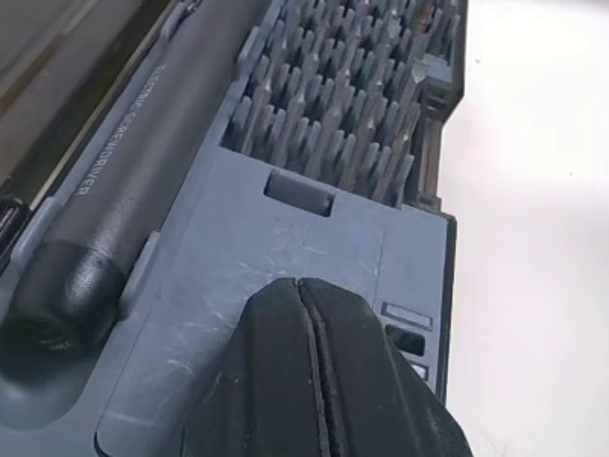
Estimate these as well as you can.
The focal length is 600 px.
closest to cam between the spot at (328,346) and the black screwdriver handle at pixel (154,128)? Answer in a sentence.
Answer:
The spot at (328,346) is in front.
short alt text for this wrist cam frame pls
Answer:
Gripper over an electric screwdriver set
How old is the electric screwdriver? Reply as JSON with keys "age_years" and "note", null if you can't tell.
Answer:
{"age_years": null, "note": "can't tell its age from the photo"}
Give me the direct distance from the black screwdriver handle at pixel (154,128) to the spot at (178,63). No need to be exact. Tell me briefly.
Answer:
About 22 millimetres, straight-line.
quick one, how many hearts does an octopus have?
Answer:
An octopus has three hearts.
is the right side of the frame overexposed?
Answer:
Yes, the surface on the right is washed out to nearly white.
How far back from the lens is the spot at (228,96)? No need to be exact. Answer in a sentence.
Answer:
The depth is 138 millimetres.
